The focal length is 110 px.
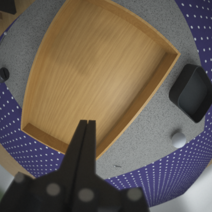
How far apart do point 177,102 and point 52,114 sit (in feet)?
0.77

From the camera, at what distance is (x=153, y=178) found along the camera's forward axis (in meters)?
0.34

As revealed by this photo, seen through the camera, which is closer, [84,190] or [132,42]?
[84,190]

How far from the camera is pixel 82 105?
7.31 inches

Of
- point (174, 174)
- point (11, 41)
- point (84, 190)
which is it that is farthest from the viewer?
point (174, 174)

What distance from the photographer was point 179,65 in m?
0.16

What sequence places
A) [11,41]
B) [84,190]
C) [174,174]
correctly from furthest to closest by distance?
[174,174]
[11,41]
[84,190]

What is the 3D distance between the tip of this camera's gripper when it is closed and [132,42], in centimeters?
14.5

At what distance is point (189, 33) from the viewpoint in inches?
4.98

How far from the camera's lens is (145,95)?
0.533 feet

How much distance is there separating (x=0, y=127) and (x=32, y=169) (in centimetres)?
22.6

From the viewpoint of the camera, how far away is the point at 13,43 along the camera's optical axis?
0.415ft

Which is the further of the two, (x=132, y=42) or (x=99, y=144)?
(x=99, y=144)

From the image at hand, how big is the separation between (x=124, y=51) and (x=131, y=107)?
0.321 feet

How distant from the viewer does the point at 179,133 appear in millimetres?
207

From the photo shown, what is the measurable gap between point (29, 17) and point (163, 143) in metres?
0.42

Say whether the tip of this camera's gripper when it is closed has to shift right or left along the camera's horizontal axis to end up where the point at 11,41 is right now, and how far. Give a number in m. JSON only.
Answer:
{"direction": "left", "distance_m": 0.180}

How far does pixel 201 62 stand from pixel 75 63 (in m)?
0.26

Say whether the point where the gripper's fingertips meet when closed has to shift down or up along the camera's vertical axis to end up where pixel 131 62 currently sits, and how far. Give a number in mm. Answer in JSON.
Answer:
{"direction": "up", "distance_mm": 87}

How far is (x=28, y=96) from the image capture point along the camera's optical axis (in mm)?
152

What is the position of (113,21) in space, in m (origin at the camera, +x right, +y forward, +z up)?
(0.012, 0.126, 0.129)

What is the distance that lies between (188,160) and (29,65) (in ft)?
1.98

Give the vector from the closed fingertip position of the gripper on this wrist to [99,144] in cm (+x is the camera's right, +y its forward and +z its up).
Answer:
(-0.3, 15.2, -6.8)

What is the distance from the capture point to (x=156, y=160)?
27.4 cm

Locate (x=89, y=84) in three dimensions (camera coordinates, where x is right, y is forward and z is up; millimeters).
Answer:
(-26, 169, 36)

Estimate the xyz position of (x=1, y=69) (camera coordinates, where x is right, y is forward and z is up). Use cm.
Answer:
(-20.9, 12.6, 7.2)
